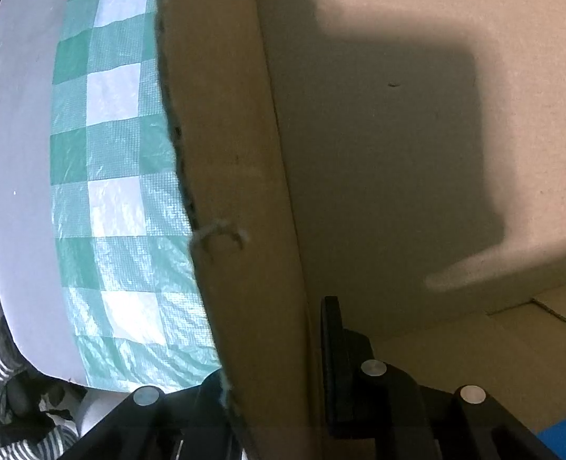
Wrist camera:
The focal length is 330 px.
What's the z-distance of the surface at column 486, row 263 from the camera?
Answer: about 15.5 cm
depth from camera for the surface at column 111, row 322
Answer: about 18.8 cm
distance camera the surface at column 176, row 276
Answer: about 18.1 cm
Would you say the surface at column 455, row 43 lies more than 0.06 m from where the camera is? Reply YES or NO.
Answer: YES
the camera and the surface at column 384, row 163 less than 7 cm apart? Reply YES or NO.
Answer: NO
